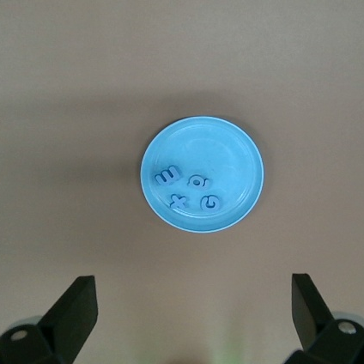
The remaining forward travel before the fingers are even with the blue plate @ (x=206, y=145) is 385 millimetres.
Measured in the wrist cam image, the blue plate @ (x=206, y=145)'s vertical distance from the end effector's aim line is 38 millimetres up.
